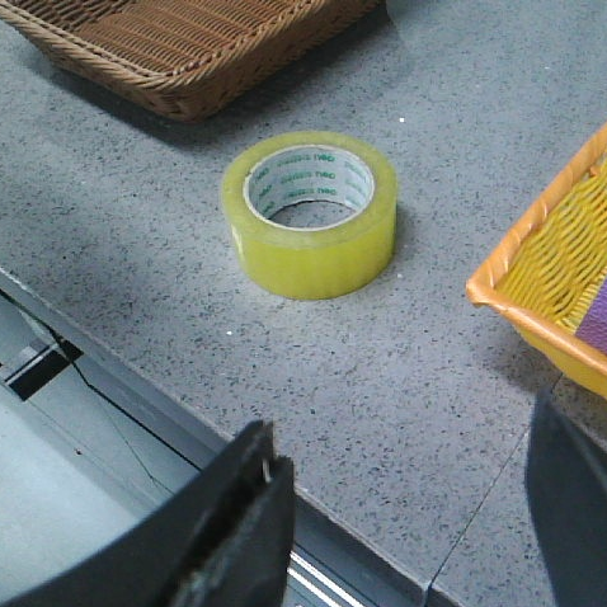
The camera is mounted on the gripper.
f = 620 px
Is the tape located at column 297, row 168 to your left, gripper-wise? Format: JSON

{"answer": true}

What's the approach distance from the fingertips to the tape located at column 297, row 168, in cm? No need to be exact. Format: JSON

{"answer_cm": 33}

